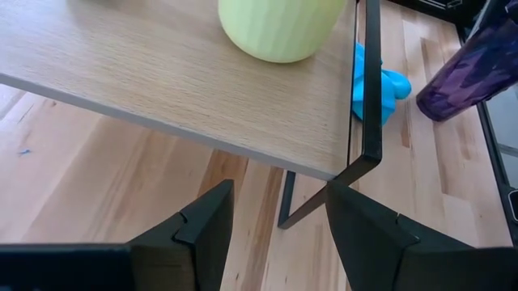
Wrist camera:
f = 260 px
the purple tumbler along-axis offset from the fingertips: 25.5 cm
hand lateral shift for the purple tumbler: 27.2 cm to the right
the purple tumbler offset above or below gripper aim (wrist camera): 3.1 cm up
